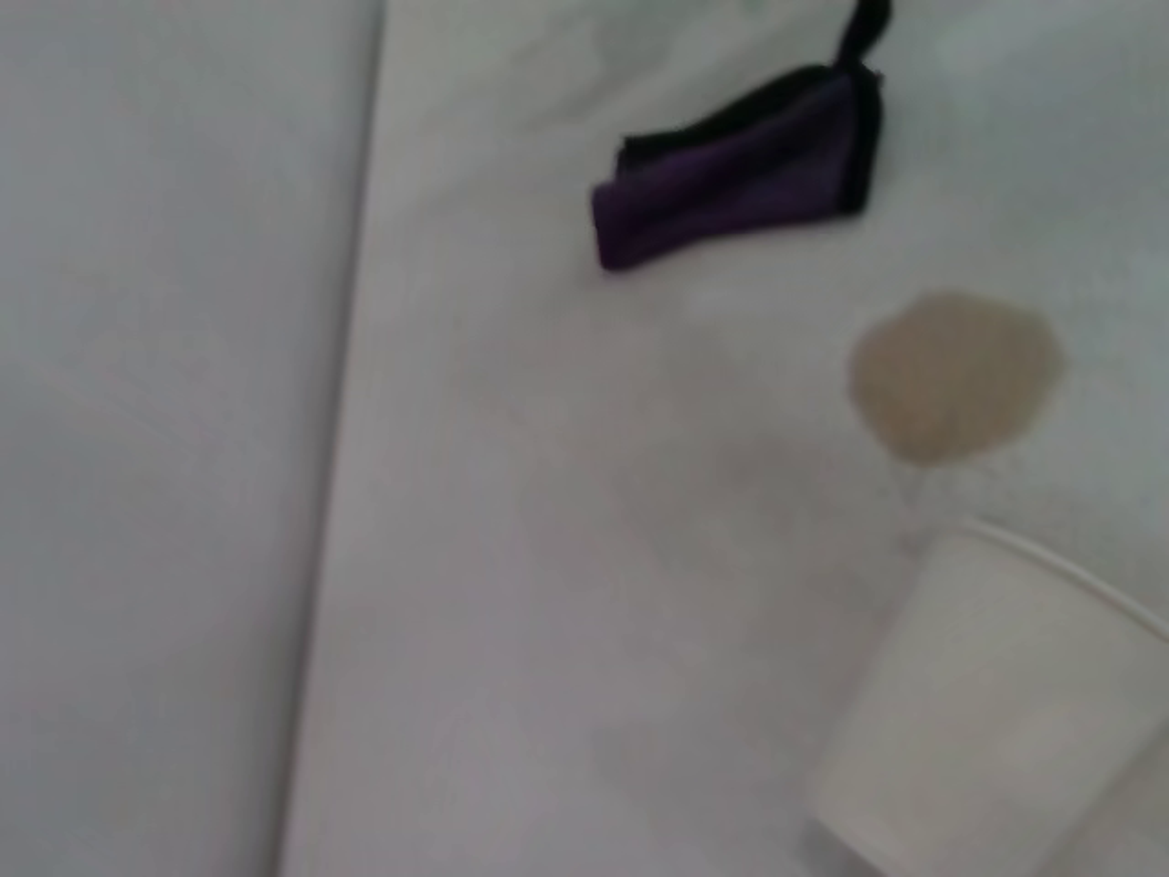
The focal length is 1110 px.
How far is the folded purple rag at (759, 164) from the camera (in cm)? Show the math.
Physical size ≈ 13.2 cm
Edges: (600, 259), (881, 93)
Size in pixels = √((881 − 600)² + (259 − 93)²) = 326 px
Distance = focal length × physical size / size in pixels = 1110 × 13.2 / 326 = 44.9 cm
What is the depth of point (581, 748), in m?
0.418
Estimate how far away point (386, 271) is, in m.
0.587
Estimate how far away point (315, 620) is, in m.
0.530
